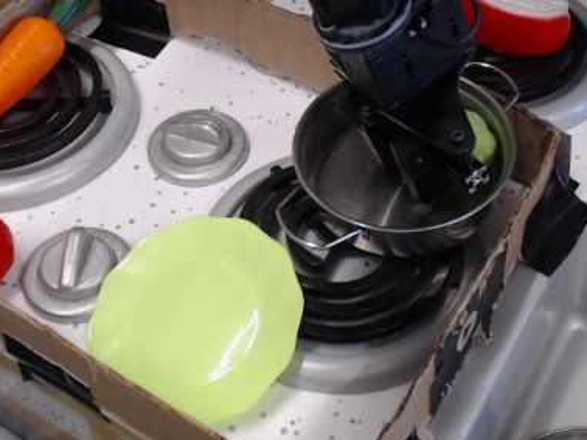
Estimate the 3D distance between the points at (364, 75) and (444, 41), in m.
0.04
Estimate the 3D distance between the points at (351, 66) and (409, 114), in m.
0.03
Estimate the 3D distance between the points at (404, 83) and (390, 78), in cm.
0.9
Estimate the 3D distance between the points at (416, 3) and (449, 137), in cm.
5.4
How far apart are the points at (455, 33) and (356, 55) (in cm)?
4.3
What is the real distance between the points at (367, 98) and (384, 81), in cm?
2.2
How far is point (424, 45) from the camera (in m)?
0.37
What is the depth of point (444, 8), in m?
0.37
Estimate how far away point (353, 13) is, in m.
0.35
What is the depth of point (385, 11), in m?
0.35
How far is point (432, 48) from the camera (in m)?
0.38
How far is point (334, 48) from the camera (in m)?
0.36
